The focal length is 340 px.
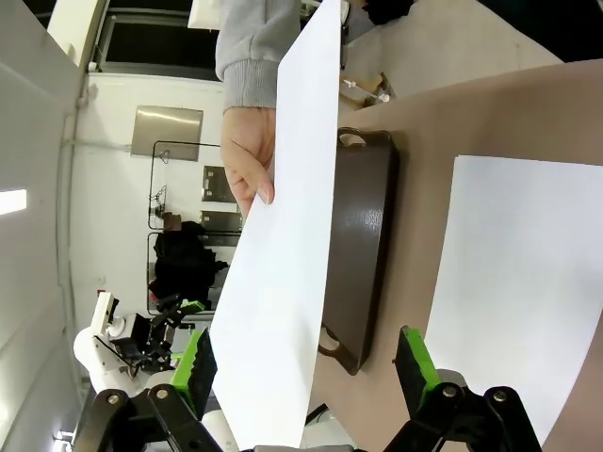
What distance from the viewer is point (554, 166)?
0.246 meters

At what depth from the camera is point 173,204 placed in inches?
147.14

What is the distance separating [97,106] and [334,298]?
3930 millimetres

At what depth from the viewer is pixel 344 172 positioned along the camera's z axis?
2.049 feet

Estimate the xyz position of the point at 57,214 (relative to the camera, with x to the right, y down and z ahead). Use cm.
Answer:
(-272.4, -20.6, 308.7)

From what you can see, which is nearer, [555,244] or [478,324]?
[555,244]

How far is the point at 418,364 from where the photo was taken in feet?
0.342

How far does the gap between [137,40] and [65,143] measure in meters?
1.490

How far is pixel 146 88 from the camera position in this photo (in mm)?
3399

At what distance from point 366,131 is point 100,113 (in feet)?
12.726

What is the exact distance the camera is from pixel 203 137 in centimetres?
368.7

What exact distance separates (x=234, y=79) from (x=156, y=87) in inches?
152.04

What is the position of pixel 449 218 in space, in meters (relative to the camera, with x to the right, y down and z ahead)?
(0.175, -0.016, 0.379)

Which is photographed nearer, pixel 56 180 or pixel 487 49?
pixel 487 49

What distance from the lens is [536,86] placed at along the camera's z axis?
0.255 m

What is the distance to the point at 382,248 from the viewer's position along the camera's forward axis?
1.584ft

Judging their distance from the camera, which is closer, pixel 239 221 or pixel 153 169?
pixel 153 169
